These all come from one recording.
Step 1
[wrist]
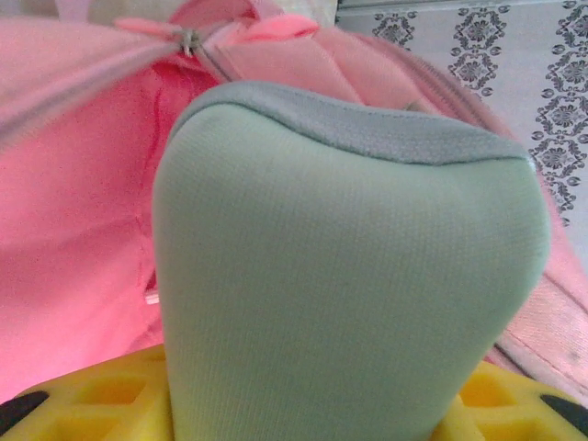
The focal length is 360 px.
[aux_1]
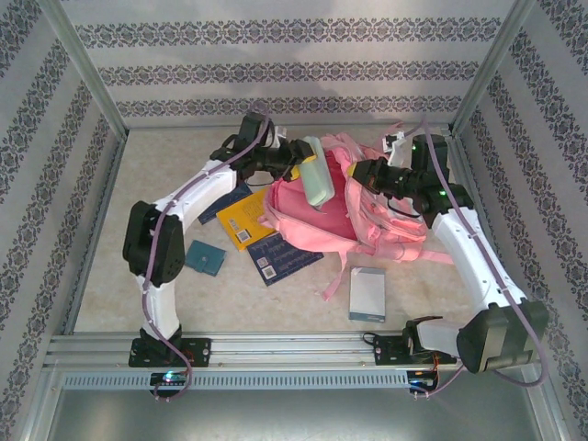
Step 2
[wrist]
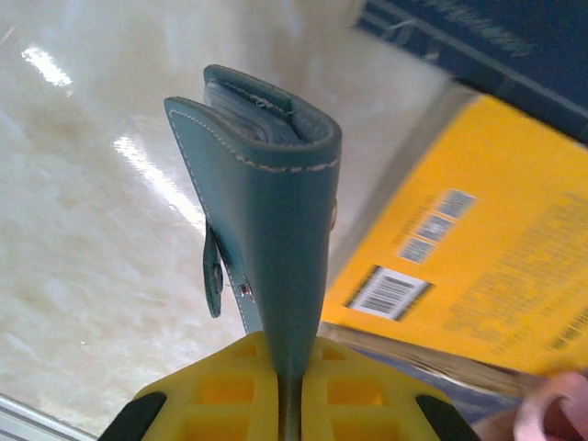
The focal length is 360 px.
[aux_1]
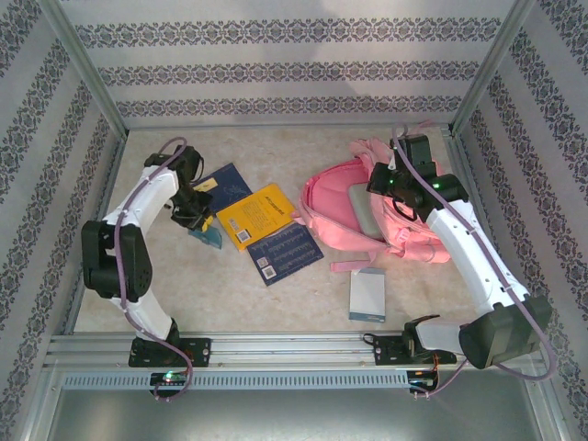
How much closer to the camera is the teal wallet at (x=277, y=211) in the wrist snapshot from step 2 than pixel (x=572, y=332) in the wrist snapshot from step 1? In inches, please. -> 3.2
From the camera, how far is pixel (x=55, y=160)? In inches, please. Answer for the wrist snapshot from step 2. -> 6.3
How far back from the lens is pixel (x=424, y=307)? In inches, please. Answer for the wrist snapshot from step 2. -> 8.2
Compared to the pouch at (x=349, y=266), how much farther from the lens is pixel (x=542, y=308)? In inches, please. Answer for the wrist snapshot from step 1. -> 3.6
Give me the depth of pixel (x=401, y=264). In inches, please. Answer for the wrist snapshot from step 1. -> 2.0
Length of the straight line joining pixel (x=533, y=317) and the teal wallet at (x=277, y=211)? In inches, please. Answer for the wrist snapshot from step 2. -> 9.0
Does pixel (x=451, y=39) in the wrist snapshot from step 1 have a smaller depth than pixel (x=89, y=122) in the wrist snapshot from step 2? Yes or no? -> no
